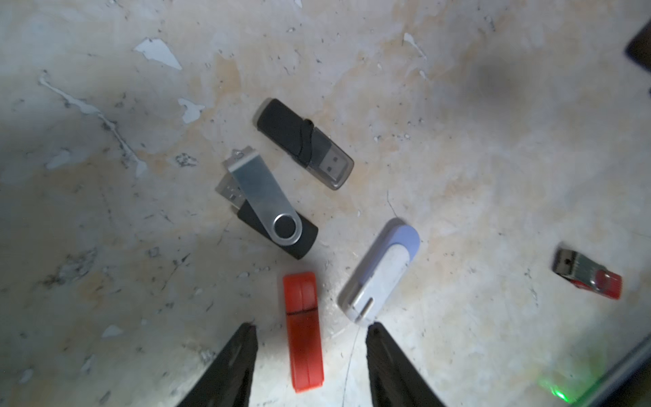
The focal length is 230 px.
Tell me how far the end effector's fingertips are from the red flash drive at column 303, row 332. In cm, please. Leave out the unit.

2.6

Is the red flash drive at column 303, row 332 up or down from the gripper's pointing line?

down

